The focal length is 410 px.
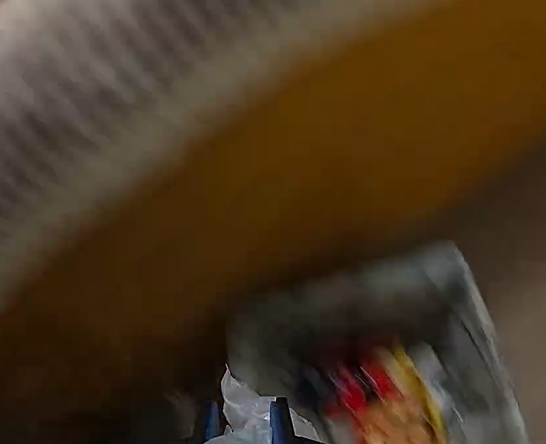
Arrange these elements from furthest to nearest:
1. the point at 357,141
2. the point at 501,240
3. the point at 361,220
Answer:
1. the point at 501,240
2. the point at 361,220
3. the point at 357,141

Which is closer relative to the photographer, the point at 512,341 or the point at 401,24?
the point at 401,24

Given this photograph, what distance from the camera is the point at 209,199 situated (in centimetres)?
28.6

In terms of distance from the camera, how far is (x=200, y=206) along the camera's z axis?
0.945ft

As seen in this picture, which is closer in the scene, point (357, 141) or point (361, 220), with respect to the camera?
point (357, 141)

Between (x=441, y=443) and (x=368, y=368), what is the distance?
110mm

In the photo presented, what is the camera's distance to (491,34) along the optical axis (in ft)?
0.962

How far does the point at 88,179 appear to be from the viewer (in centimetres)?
20.1

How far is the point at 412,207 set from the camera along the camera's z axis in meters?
0.463

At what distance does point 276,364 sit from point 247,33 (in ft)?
1.044

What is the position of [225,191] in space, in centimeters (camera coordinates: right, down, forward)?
(-3.3, -2.3, 29.0)

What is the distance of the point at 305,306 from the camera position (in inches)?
14.68

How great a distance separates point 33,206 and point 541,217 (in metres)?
0.591

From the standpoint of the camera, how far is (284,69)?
0.732 feet

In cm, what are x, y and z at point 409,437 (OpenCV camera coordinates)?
(13.9, 20.3, 34.0)

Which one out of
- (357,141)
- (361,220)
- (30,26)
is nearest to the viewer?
(30,26)

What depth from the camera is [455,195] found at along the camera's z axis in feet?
1.654

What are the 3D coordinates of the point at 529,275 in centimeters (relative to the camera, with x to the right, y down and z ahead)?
(34.2, 5.3, 45.9)

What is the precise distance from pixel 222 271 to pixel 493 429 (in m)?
0.279

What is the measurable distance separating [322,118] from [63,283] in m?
0.221

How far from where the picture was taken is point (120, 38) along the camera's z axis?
0.175 meters

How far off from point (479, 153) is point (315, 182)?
25.6 centimetres

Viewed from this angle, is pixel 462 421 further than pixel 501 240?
No
